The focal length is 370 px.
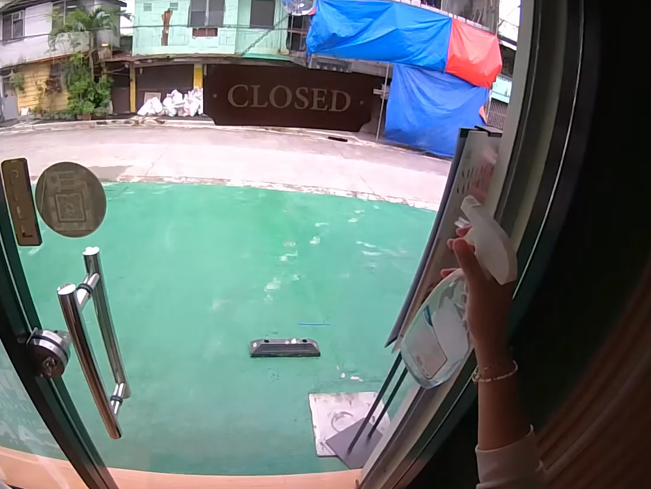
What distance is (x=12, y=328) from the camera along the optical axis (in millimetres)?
468

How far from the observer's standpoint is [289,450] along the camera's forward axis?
1666 millimetres

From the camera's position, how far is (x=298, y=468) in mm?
1557

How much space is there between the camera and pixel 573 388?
656 millimetres

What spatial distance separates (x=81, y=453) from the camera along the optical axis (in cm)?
70.0

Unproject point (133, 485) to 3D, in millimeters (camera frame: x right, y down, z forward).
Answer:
(-767, 1018, 1128)

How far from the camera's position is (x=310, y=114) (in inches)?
17.68

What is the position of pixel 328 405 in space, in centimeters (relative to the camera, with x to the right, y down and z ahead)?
(4.5, 94.3, 200.9)

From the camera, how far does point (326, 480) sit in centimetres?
142.2

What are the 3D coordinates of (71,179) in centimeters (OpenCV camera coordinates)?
(-35.9, -10.3, 42.7)

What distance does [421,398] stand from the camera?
1.119 metres

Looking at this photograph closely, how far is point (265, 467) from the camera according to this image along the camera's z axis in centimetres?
151.6
